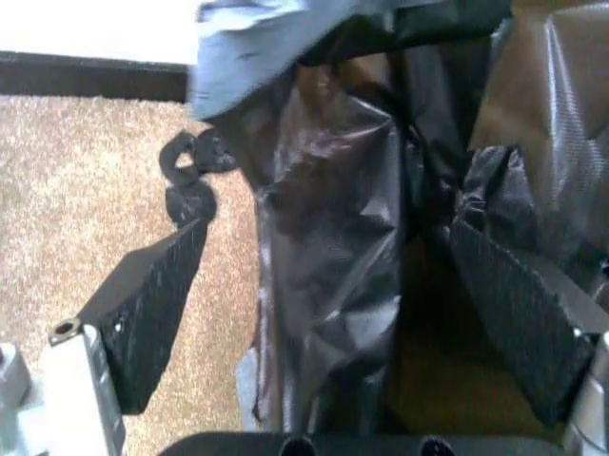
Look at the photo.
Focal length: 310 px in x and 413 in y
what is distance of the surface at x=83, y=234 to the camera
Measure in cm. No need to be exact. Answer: 36
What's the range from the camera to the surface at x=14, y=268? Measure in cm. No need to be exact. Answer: 33
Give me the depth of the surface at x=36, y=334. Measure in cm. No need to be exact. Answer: 32
